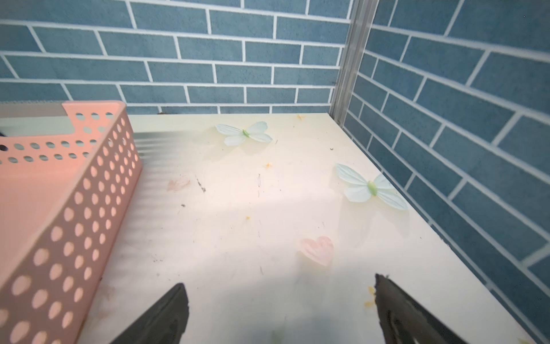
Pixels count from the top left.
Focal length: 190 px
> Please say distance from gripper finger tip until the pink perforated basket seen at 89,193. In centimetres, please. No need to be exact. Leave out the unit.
17
